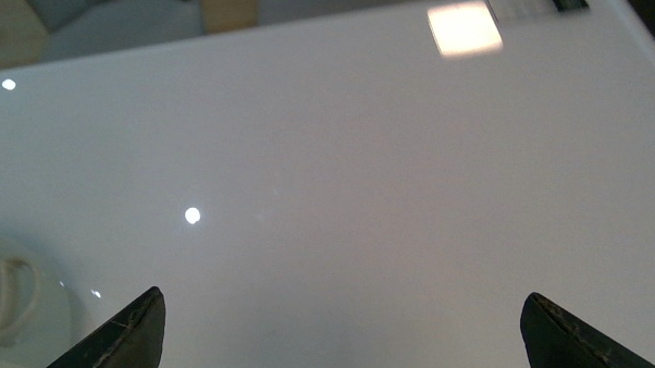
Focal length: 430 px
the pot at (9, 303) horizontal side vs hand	left
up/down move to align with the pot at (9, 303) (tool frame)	down: 0.175 m
